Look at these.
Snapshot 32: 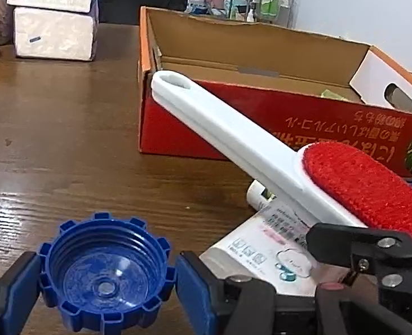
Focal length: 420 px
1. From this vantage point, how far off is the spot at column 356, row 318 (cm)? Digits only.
9.2
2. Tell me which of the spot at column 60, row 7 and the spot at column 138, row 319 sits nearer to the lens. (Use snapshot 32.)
spot at column 138, row 319
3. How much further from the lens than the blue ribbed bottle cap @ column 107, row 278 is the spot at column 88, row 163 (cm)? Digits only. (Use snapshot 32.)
16.5
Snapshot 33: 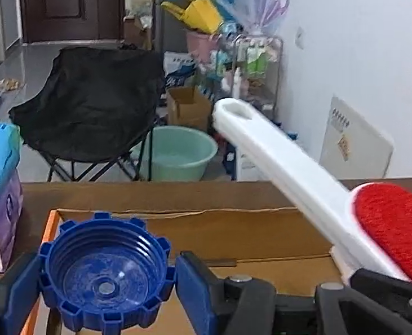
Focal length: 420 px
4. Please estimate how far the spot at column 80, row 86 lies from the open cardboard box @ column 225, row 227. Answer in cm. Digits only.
138.0
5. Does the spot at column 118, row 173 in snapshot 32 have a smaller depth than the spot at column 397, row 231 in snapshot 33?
No.
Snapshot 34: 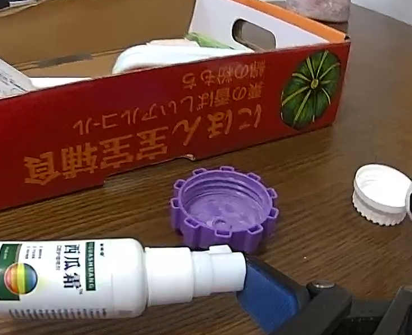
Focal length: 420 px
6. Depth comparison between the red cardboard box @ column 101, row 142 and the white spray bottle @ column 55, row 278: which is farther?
red cardboard box
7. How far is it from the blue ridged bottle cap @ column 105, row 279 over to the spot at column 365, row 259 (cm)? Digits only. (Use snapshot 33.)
11.6
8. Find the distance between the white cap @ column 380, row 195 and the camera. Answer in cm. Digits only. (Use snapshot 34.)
23.7
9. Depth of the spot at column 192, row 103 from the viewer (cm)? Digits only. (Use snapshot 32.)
23.9
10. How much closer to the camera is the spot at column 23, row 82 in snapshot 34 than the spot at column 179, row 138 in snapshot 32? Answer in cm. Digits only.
7.3
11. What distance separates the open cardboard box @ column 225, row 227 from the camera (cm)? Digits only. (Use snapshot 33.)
43.4
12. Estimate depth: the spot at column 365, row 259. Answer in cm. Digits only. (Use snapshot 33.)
18.3
